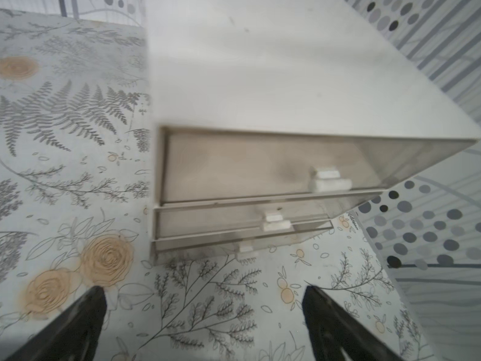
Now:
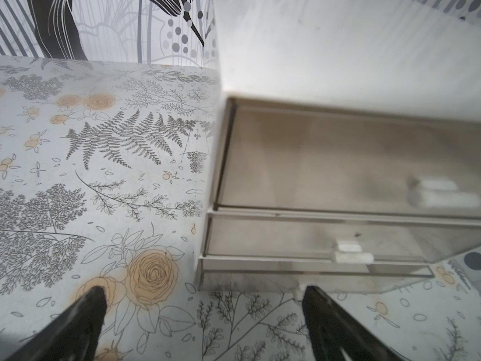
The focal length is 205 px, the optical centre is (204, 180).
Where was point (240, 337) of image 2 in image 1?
[194, 297]
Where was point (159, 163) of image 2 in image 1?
[102, 144]
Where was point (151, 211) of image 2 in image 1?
[99, 196]
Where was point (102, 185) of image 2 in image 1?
[37, 173]
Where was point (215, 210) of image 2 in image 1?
[161, 205]
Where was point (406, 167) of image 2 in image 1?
[307, 163]
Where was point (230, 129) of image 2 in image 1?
[165, 147]
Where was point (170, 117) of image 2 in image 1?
[109, 89]
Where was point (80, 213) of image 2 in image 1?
[15, 207]
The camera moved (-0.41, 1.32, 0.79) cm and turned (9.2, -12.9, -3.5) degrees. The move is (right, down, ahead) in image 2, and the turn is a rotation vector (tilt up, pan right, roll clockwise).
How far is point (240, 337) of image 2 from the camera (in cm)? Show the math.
In image 1: (194, 297)
Lens distortion: small, but non-square pixels can throw off triangulation
Depth ≈ 13.9 cm
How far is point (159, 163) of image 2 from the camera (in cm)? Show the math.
In image 1: (102, 144)
Lens distortion: small
Corrected for the turn = (102, 144) rotated by (-9.2, 12.9, 3.5) degrees = (157, 175)
Disparity in y = 175 - 163 = 12 px
Pixels from centre = 175 - 180 = -5 px
Depth = (focal length × move down - pixels from centre × move ahead) / disparity = (205 × 1.32 - (-5) × 0.79) / 12 = (270.6 - (-3.95)) / 12 = 274.55 / 12 = 22.9 cm
